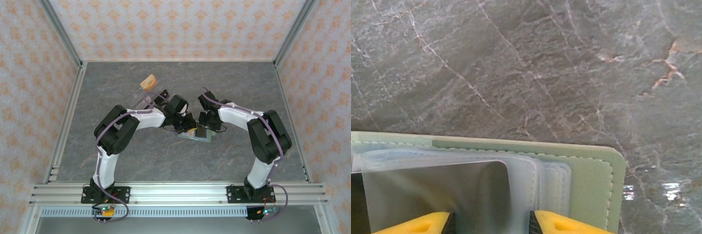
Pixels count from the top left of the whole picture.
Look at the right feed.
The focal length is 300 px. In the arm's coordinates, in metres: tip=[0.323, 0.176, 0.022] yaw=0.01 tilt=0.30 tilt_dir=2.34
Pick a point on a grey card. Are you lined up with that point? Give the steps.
Grey card: at (434, 191)
Where the gripper would land: (492, 224)
Error right in the picture: about -0.018 m
Error up in the picture: about 0.010 m
Picture right, in the arm's axes = (cos(yaw), sin(yaw)) = (cos(0.01), sin(0.01)) = (1.000, 0.010)
Picture up, in the arm's axes = (-sin(yaw), cos(yaw)) = (-0.010, 1.000)
Move = error right * picture right + error up * picture up = -0.018 * (1.000, 0.010) + 0.010 * (-0.010, 1.000) = (-0.018, 0.010) m
New position = tip + move = (0.323, 0.176) + (-0.018, 0.010) = (0.305, 0.186) m
Distance to move = sqrt((-0.018)^2 + 0.010^2) = 0.021 m
Lined up (within 0.02 m)? 0.021 >= 0.02, so no
